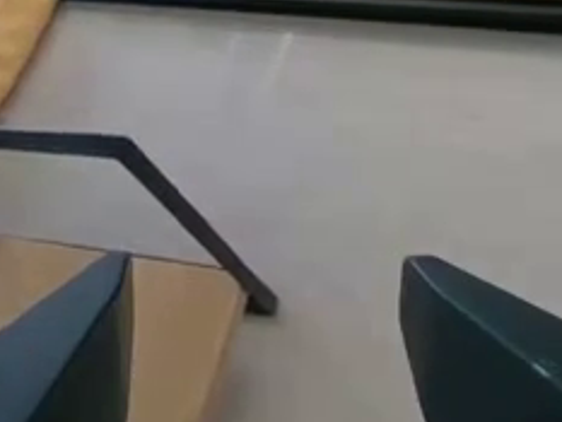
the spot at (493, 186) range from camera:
460 mm
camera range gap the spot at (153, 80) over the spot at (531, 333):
522 mm
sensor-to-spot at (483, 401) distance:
87 mm
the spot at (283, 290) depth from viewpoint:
477 mm
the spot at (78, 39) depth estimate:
664 mm
